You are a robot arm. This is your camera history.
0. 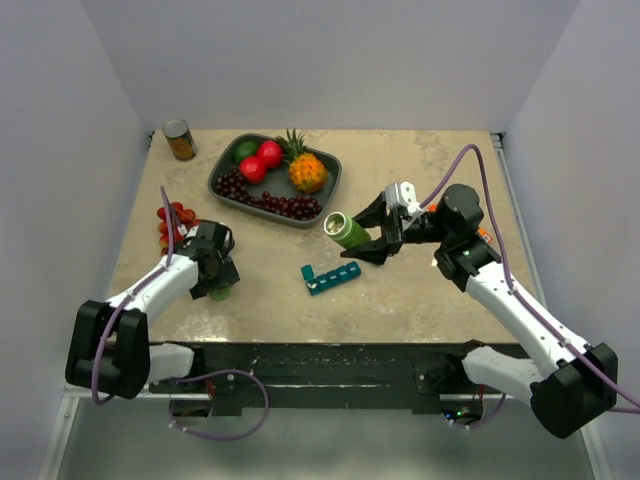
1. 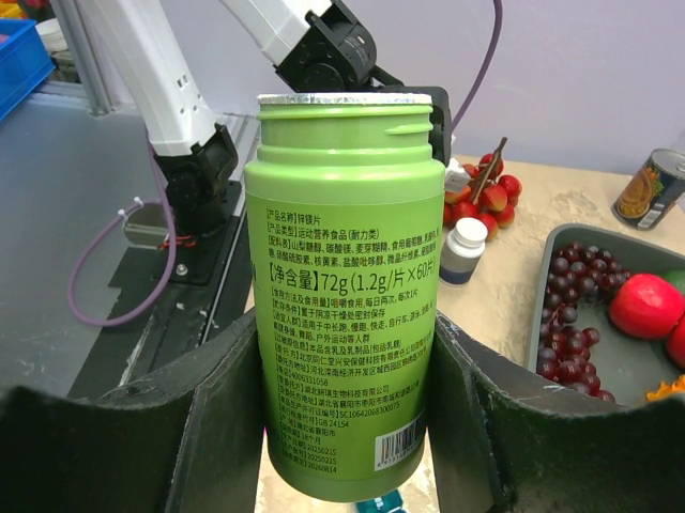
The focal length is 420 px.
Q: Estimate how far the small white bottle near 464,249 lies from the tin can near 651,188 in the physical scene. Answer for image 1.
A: Approximately 0.352 m.
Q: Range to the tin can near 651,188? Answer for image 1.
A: Approximately 0.634 m.
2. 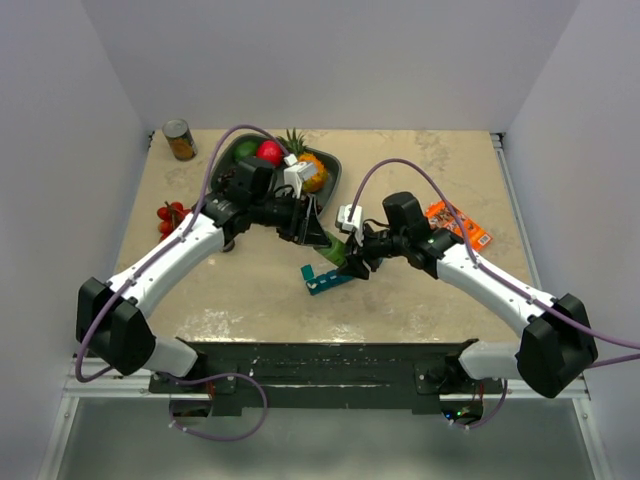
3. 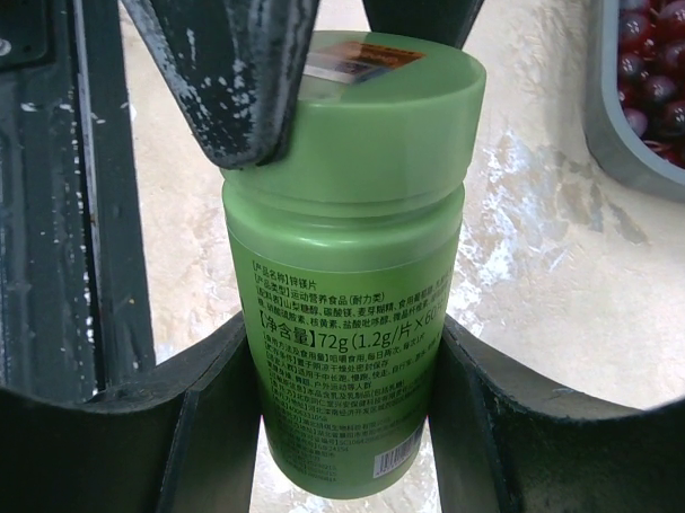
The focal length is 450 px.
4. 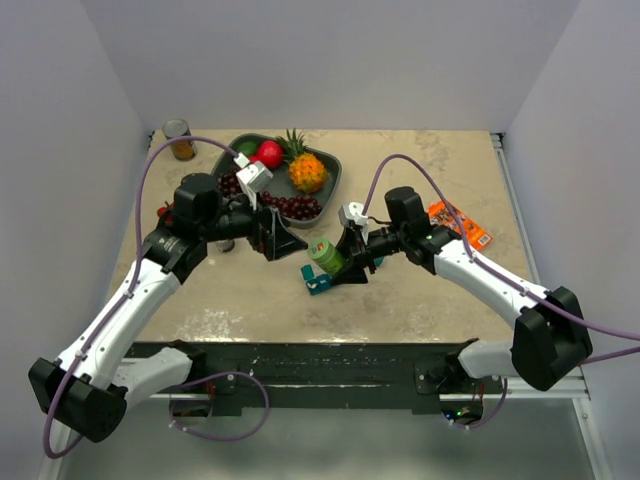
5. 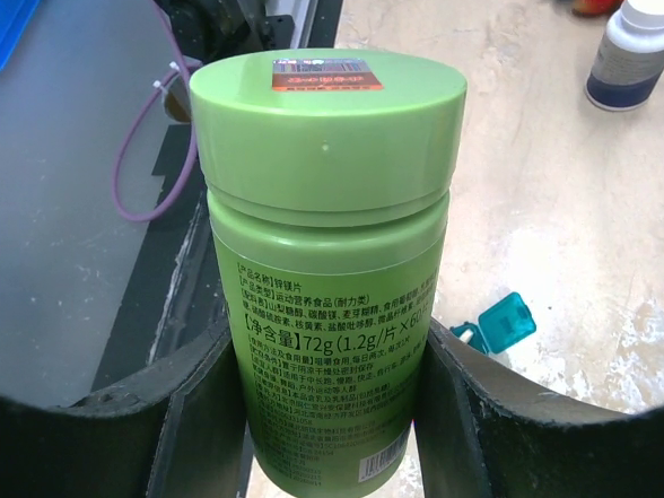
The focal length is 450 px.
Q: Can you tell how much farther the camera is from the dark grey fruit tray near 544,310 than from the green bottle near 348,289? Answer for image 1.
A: Approximately 0.417 m.
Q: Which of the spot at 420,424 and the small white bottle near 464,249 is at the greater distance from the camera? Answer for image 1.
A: The small white bottle near 464,249.
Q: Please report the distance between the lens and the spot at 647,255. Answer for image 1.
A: Approximately 0.572 m.
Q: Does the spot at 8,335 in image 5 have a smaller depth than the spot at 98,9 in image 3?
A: No.
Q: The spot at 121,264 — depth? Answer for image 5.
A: Approximately 0.415 m.
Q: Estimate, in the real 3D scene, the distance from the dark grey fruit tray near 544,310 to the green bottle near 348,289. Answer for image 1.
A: Approximately 0.482 m.
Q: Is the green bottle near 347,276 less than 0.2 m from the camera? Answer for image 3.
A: Yes.
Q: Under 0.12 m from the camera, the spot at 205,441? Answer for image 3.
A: Yes.
